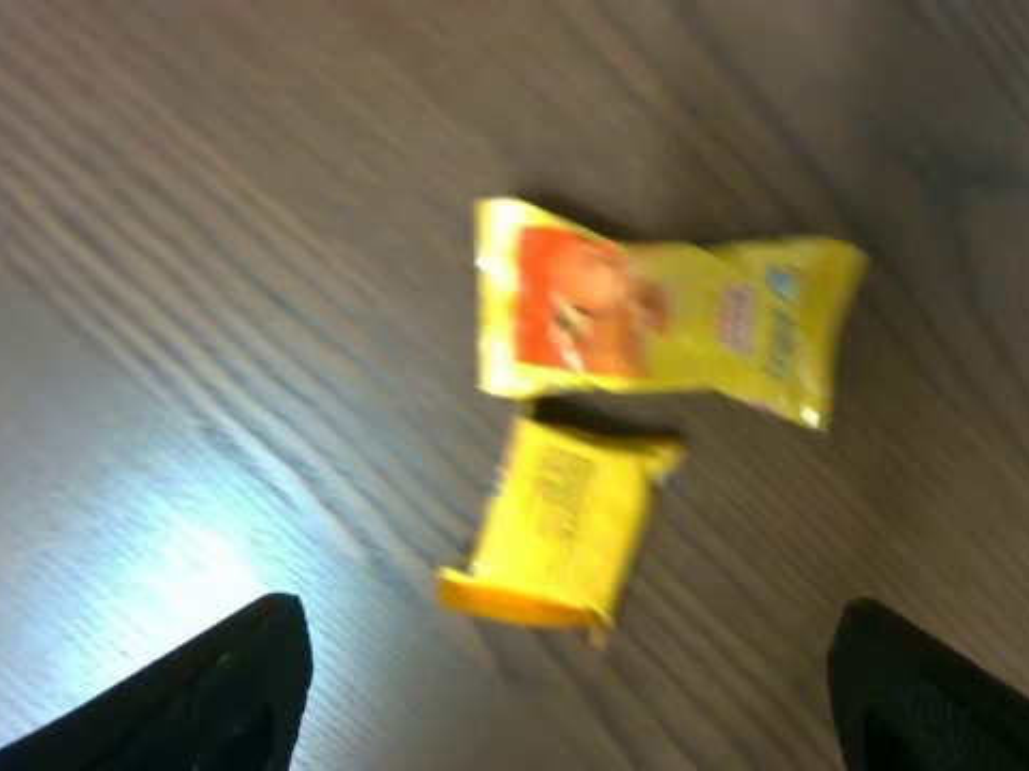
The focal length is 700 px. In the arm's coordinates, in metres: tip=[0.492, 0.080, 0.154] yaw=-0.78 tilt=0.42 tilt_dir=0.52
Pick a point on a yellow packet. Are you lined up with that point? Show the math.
Yellow packet: pixel (571, 502)
Going straight down, the gripper lands at: (512, 465)
Gap right in the picture: about 0.019 m
Gap up in the picture: about -0.012 m
Picture right, in the arm's axes = (cos(yaw), sin(yaw)) = (cos(-0.78), sin(-0.78)) = (0.711, -0.703)
Picture up, in the arm's axes = (-sin(yaw), cos(yaw)) = (0.703, 0.711)
Move = gap right * picture right + gap up * picture up = 0.019 * (0.711, -0.703) + (-0.012) * (0.703, 0.711) = (0.005, -0.022) m
Target = tip + move = (0.492, 0.080) + (0.005, -0.022) = (0.497, 0.058) m
Length of the move = sqrt(0.005^2 + (-0.022)^2) = 0.023 m
Lined up (within 0.02 m)? 0.023 >= 0.02, so no
